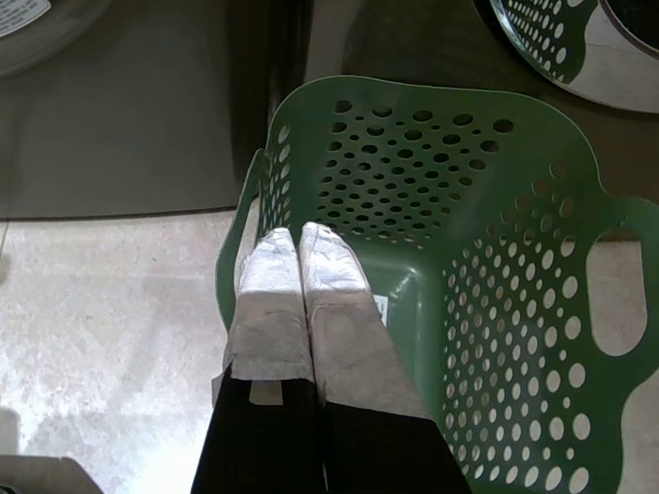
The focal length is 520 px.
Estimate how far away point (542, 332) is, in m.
0.464
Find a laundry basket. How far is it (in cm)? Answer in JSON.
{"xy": [509, 293], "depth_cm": 54.0}
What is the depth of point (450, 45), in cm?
43.3
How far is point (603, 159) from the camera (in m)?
0.555
